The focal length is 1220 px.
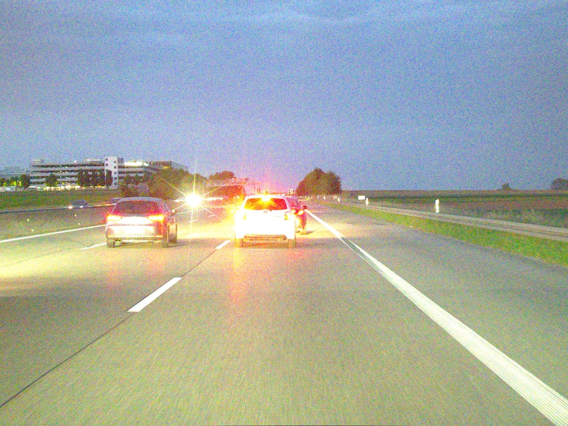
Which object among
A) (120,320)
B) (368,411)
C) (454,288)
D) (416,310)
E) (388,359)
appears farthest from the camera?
(454,288)

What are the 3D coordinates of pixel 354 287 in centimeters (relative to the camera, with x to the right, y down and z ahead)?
(115, 121, 1987)

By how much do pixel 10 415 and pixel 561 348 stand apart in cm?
588

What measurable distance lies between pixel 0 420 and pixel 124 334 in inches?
196

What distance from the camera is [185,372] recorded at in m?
10.4

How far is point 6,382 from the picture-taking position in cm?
979

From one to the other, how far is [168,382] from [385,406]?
79.0 inches

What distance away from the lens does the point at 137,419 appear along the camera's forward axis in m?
8.21

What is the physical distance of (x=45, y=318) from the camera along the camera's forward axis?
1479cm

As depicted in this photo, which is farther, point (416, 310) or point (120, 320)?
point (416, 310)

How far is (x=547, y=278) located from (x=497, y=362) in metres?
11.6

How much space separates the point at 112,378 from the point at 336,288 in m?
9.71

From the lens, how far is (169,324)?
1403 cm

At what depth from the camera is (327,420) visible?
8.09m

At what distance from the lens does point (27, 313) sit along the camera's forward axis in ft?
50.2

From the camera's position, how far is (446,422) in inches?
320

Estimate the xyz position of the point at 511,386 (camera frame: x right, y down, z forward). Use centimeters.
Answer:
(178, 135, 953)

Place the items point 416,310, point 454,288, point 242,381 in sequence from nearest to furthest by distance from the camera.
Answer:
point 242,381, point 416,310, point 454,288

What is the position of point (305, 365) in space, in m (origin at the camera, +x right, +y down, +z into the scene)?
(0.19, 1.33, 10.72)

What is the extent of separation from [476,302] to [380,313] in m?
2.17

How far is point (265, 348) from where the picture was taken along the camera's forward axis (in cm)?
1200

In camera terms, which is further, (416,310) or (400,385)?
(416,310)

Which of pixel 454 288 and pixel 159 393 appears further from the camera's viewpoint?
pixel 454 288
